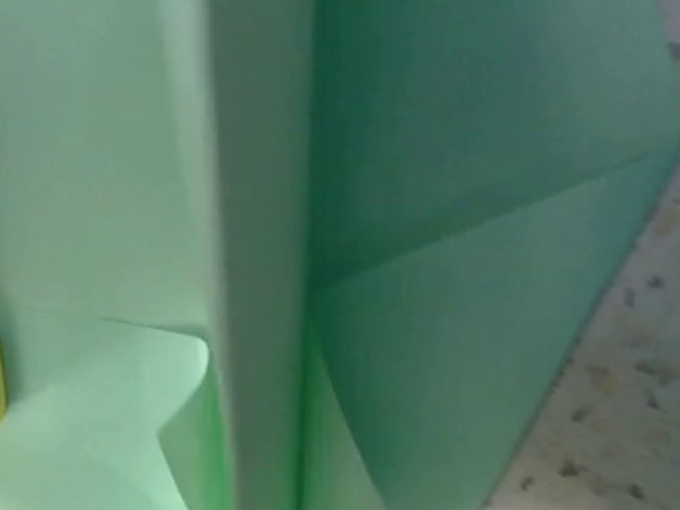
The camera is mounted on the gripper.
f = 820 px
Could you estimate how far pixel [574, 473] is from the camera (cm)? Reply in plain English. Pixel [574, 473] has a depth from the camera of 10.4 centimetres.
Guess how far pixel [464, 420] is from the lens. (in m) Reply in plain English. The depth of pixel [464, 420] is 0.109 metres.
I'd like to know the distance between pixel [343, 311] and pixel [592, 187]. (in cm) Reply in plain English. The estimated distance from pixel [592, 187] to pixel [343, 311] is 3.4 centimetres.
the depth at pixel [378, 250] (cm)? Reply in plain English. Relative to the camera, pixel [378, 250] sits at a depth of 10.9 centimetres.
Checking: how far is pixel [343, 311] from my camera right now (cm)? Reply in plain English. Pixel [343, 311] sits 11.2 centimetres from the camera.
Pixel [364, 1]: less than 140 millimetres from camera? yes
